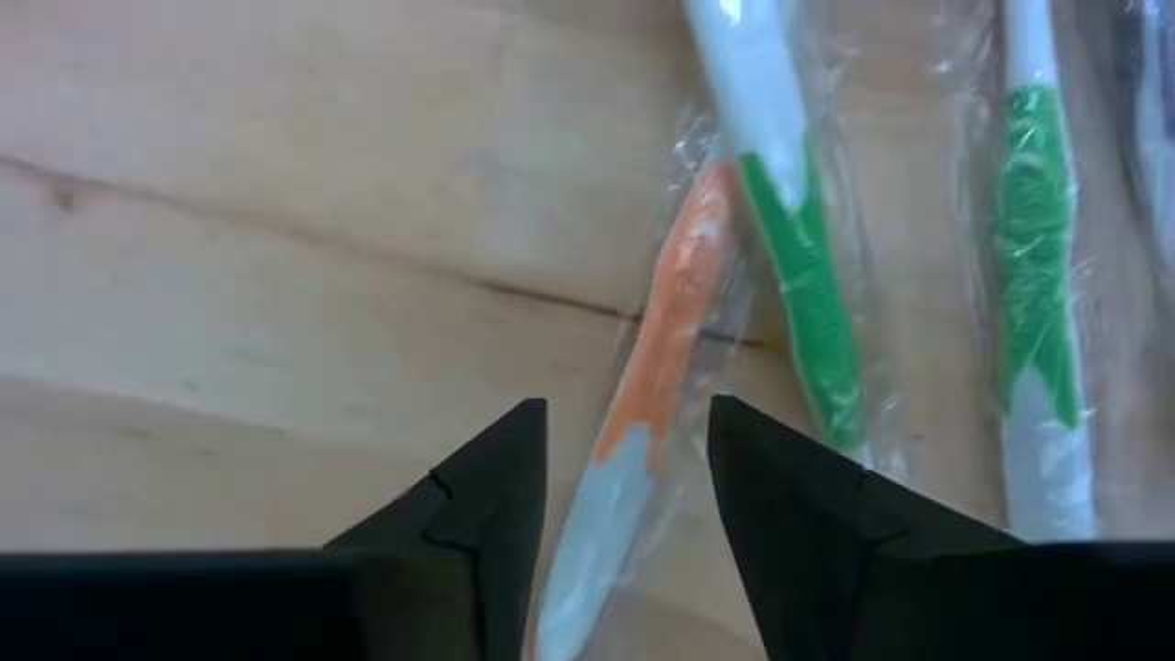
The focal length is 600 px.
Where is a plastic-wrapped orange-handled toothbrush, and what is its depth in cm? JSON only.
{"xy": [601, 526], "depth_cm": 12.5}
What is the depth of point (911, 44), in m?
0.10
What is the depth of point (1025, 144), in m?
0.10
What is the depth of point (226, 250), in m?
0.12
